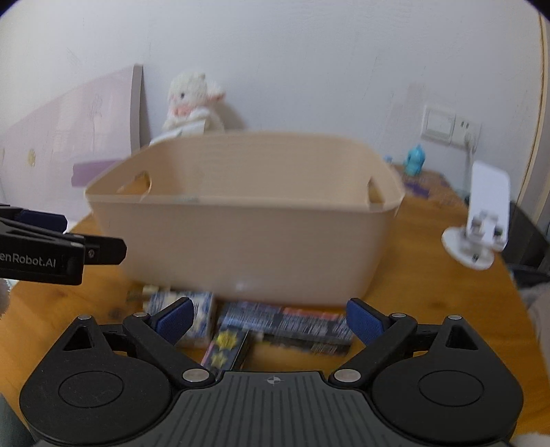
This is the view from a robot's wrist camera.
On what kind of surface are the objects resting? The objects are resting on a table with a light brown, wood-coloured top.
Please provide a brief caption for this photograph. A robotic gripper approaches small packages lying in front of a large beige container.
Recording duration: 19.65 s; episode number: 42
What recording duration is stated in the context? 19.65 s
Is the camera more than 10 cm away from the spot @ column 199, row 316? yes
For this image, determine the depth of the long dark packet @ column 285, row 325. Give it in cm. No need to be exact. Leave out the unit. 19
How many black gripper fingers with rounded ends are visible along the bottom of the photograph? Two black gripper fingers are visible.
